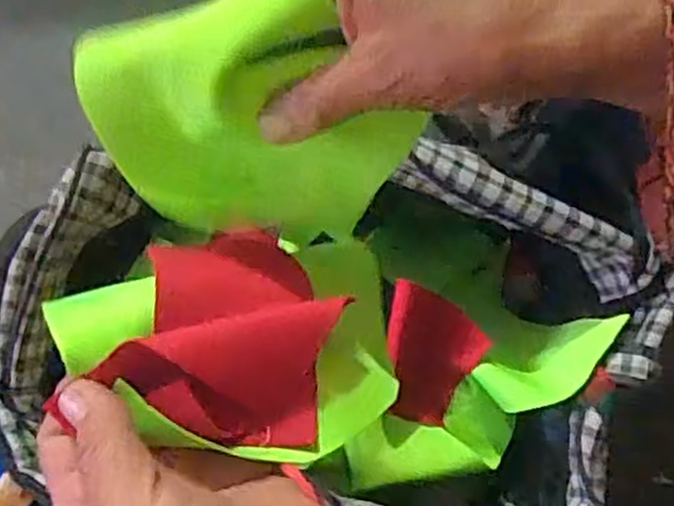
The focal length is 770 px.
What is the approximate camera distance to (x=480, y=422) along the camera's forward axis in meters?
0.587

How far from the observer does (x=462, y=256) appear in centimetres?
67.1

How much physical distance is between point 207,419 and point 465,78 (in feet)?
0.479

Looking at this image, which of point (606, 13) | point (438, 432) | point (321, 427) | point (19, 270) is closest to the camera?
point (606, 13)

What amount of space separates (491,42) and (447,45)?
0.015 meters

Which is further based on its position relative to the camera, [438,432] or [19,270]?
[438,432]

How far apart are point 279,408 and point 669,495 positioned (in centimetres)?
55.4

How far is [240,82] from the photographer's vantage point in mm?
287

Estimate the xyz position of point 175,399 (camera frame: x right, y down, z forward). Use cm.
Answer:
(-5.5, 4.9, 26.1)

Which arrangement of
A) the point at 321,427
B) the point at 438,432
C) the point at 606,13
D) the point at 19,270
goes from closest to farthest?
the point at 606,13 → the point at 321,427 → the point at 19,270 → the point at 438,432

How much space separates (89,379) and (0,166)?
0.537 m

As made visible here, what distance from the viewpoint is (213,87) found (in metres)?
0.285

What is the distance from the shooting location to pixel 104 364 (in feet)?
0.855

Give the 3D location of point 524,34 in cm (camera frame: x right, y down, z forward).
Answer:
(6.2, -7.3, 25.7)

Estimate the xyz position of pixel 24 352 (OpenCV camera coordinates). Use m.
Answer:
(-0.204, 0.065, 0.505)

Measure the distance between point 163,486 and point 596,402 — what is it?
0.377m

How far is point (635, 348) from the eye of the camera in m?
0.539

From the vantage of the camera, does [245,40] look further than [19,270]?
No

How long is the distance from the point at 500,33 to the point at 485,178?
26.3 cm

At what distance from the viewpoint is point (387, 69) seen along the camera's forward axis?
267mm

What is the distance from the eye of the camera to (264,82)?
0.290 metres

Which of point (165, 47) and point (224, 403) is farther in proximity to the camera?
point (165, 47)

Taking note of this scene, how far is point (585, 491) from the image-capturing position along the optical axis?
0.530 metres
